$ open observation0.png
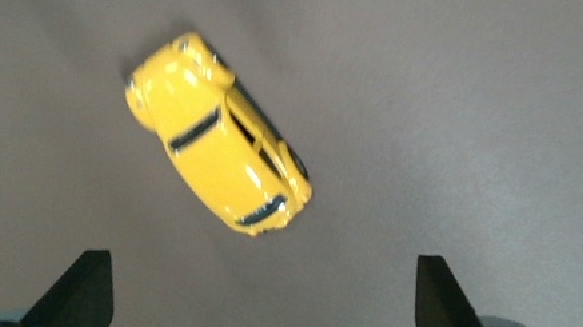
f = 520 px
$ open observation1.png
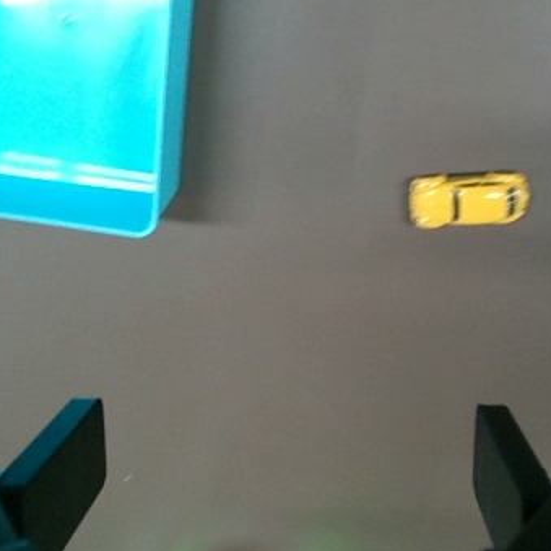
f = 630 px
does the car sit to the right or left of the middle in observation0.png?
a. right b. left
b
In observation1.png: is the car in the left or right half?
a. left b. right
b
